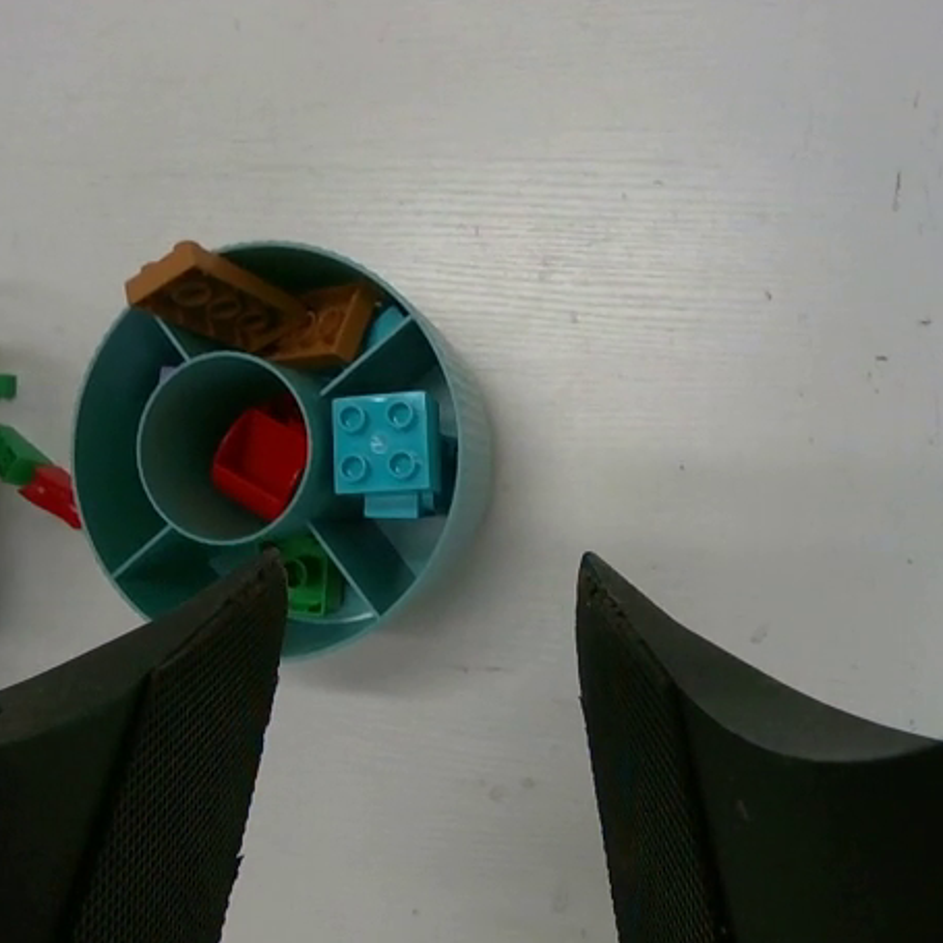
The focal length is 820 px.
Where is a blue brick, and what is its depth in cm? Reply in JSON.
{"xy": [388, 444], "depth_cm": 26.0}
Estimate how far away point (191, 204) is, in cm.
39.6
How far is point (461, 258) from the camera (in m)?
0.37
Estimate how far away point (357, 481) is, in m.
0.26
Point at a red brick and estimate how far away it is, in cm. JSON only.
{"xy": [260, 465], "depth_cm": 29.8}
